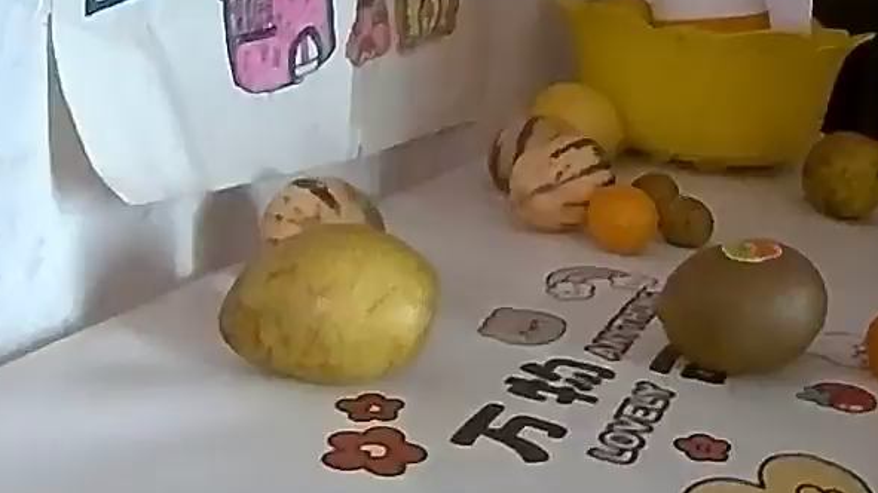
closest to lens, the striped melon near (551, 186) or the yellow bowl:
the striped melon
the large yellow-green fruit near (336, 300) grasp width:
6.5 centimetres
true distance the striped melon near (551, 186) to the green fruit near (849, 172):
19.8 centimetres
